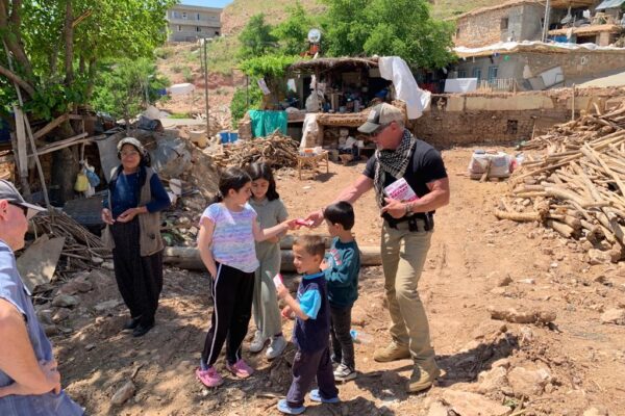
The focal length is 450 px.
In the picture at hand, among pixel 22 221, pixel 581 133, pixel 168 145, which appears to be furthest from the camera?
pixel 581 133

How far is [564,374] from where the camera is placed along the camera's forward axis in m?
3.20

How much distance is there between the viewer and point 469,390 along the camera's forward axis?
310 cm

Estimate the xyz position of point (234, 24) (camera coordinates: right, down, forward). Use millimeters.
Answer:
(-9763, -23129, 56812)

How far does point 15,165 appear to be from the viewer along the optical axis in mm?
7828

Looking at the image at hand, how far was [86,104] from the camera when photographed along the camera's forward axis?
8.77 meters

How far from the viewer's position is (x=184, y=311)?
4727mm

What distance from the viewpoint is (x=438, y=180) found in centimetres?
320

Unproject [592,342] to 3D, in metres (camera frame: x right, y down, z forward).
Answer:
(2.37, 1.15, 3.83)

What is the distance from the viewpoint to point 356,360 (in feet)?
12.5

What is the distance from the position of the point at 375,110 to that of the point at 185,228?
17.7ft

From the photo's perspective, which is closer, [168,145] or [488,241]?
[488,241]

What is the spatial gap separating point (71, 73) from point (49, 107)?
99 centimetres

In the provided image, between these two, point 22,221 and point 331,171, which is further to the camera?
point 331,171

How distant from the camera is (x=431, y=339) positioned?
13.4 ft

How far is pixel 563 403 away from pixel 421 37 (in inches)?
835

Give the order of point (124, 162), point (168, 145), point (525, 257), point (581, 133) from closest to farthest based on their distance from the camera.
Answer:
point (124, 162) → point (525, 257) → point (168, 145) → point (581, 133)

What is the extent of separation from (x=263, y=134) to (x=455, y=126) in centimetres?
762

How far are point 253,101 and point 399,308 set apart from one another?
81.3 ft

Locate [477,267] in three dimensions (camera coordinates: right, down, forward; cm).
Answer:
(249, 91, 682)

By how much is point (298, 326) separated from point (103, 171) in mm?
7125

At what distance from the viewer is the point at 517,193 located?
911cm

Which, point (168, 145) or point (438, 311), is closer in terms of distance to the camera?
point (438, 311)
